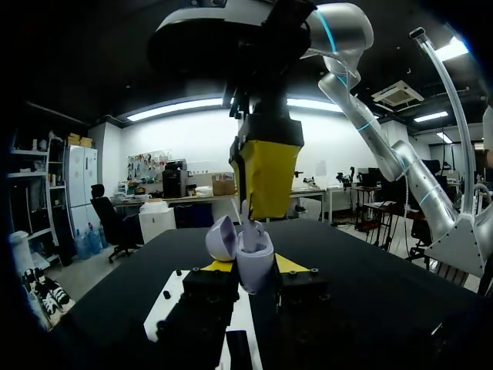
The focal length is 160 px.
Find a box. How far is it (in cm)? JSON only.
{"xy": [223, 181], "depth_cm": 243.7}
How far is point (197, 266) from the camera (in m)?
0.341
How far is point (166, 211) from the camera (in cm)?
193.9
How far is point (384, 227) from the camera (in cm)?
226.4
